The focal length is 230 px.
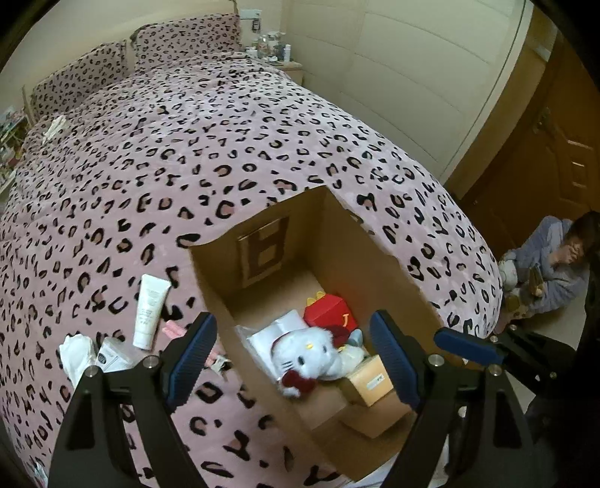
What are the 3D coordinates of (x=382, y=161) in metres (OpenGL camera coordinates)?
(0.215, 0.215, -0.500)

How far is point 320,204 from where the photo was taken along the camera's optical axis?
236mm

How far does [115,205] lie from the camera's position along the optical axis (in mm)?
367

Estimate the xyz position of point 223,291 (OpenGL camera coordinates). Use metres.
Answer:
(-0.084, -0.048, -0.264)

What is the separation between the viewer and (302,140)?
1.673 ft

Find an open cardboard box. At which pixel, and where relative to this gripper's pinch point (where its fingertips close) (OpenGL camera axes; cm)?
[375, 259], offset (7.7, 2.7, -7.7)

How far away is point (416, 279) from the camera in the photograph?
374 mm

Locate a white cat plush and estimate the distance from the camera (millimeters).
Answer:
[311,357], 199 millimeters

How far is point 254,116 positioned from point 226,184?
304 millimetres

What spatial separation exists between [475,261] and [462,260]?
0.191 ft

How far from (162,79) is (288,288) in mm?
1192

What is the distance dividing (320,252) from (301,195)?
10.3 centimetres

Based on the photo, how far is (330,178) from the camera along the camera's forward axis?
0.441 meters

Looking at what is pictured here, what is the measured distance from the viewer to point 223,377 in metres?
0.268

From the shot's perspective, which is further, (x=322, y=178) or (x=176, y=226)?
(x=322, y=178)

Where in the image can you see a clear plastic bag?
(270, 332)

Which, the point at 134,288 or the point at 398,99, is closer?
the point at 134,288

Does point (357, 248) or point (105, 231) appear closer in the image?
point (357, 248)

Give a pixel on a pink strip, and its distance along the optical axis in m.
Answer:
(174,330), 0.263 m

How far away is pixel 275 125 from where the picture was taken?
54.4 cm

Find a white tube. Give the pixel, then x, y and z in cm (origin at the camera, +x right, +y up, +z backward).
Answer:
[150,310], at (-19.9, -8.2, -26.8)

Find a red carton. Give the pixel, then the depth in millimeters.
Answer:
(330,314), 289 millimeters

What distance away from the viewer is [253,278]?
28.5 cm
